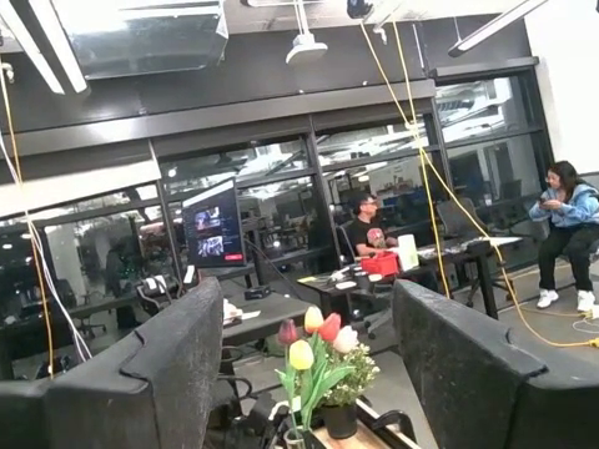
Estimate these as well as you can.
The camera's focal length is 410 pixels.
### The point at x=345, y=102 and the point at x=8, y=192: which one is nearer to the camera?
The point at x=8, y=192.

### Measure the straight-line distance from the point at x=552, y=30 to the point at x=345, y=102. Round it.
About 2.8 metres.

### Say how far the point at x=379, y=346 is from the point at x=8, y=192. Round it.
About 3.2 metres.

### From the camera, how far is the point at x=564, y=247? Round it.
About 3.4 metres.

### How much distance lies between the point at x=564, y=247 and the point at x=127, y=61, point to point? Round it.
About 3.7 metres.

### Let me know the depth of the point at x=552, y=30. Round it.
About 4.7 metres.

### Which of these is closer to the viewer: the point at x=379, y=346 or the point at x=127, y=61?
The point at x=127, y=61.

